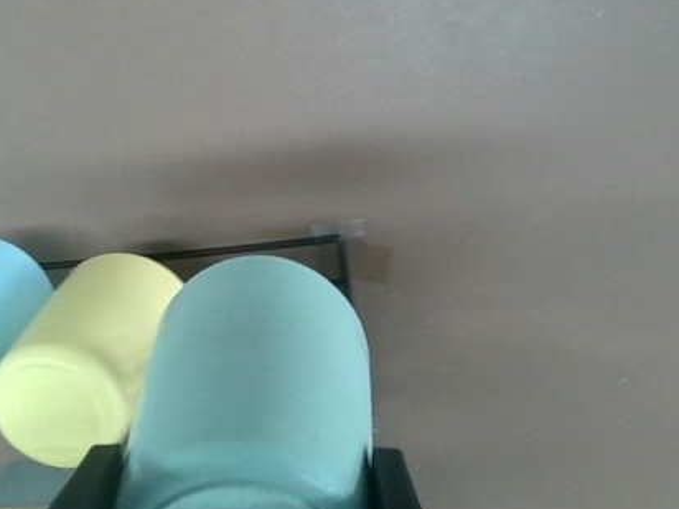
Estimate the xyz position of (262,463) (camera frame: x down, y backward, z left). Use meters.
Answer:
(0.042, -0.128, 0.015)

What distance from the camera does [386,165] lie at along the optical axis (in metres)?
0.37

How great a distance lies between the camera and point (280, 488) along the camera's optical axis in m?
0.13

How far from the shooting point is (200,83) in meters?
0.36

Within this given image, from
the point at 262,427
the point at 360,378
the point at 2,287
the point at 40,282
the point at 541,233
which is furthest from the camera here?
the point at 541,233

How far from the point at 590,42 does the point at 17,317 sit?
32.0 centimetres

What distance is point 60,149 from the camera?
1.221 feet

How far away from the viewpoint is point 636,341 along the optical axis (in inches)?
15.42

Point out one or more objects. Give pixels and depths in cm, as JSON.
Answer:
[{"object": "mint cup", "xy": [256, 358], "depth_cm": 15.6}]

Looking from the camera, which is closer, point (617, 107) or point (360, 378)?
point (360, 378)

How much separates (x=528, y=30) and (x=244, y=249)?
19.9 centimetres

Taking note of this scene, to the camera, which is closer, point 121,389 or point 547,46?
point 121,389

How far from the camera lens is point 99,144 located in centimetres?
37.0

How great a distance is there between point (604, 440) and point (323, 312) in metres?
0.30

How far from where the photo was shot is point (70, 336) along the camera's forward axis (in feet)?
0.79

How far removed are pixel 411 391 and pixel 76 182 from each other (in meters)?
0.24

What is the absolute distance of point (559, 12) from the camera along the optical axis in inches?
13.45

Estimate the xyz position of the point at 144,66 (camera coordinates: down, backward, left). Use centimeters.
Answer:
(-10.8, -35.7, 11.2)
